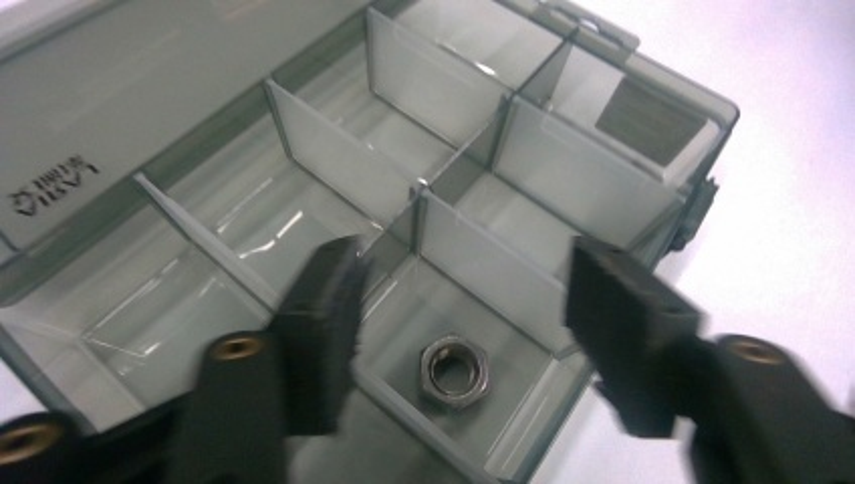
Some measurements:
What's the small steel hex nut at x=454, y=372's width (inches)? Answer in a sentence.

The small steel hex nut at x=454, y=372 is roughly 0.8 in across.

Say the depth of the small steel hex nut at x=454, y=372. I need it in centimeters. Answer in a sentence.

Along the camera's viewing axis, the small steel hex nut at x=454, y=372 is 14.4 cm out.

